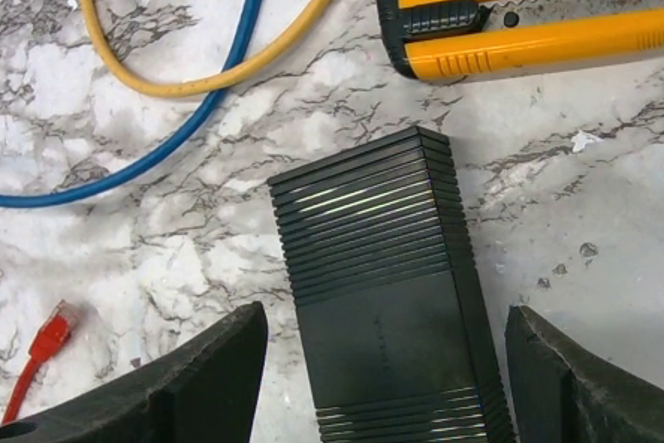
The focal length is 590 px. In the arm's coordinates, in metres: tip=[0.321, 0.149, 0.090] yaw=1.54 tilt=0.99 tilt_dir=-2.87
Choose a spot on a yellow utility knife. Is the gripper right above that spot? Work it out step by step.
Yellow utility knife: pixel (603, 8)
Spot straight below the gripper: (453, 311)
Gap right in the picture ≈ 0.049 m
Gap up in the picture ≈ 0.097 m
Picture right, in the arm's axes = (cos(yaw), sin(yaw)) = (cos(1.54), sin(1.54)) = (0.031, 1.000)
Picture up, in the arm's axes = (-sin(yaw), cos(yaw)) = (-1.000, 0.031)
Move = gap right × picture right + gap up × picture up = 0.049 × (0.031, 1.000) + 0.097 × (-1.000, 0.031) = (-0.095, 0.052) m
Target = tip + move = (0.321, 0.149) + (-0.095, 0.052) = (0.226, 0.201) m
Distance to move = √((-0.095)² + 0.052²) = 0.108 m
Lined up (within 0.02 m)? 0.108 ≥ 0.02, so no
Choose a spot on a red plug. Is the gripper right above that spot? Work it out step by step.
Red plug: pixel (54, 331)
Spot straight below the gripper: (453, 311)
Gap right in the picture ≈ -0.236 m
Gap up in the picture ≈ -0.014 m
Picture right, in the arm's axes = (cos(yaw), sin(yaw)) = (cos(1.54), sin(1.54)) = (0.031, 1.000)
Picture up, in the arm's axes = (-sin(yaw), cos(yaw)) = (-1.000, 0.031)
Move = gap right × picture right + gap up × picture up = -0.236 × (0.031, 1.000) + (-0.014) × (-1.000, 0.031) = (0.007, -0.236) m
Target = tip + move = (0.321, 0.149) + (0.007, -0.236) = (0.328, -0.087) m
Distance to move = √(0.007² + (-0.236)²) = 0.236 m
Lined up (within 0.02 m)? 0.236 ≥ 0.02, so no
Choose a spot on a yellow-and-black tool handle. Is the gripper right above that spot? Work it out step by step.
Yellow-and-black tool handle: pixel (434, 23)
Spot straight below the gripper: (453, 311)
Gap right in the picture ≈ -0.006 m
Gap up in the picture ≈ 0.099 m
Picture right, in the arm's axes = (cos(yaw), sin(yaw)) = (cos(1.54), sin(1.54)) = (0.031, 1.000)
Picture up, in the arm's axes = (-sin(yaw), cos(yaw)) = (-1.000, 0.031)
Move = gap right × picture right + gap up × picture up = -0.006 × (0.031, 1.000) + 0.099 × (-1.000, 0.031) = (-0.099, -0.003) m
Target = tip + move = (0.321, 0.149) + (-0.099, -0.003) = (0.222, 0.146) m
Distance to move = √((-0.099)² + (-0.003)²) = 0.099 m
Lined up (within 0.02 m)? 0.099 ≥ 0.02, so no
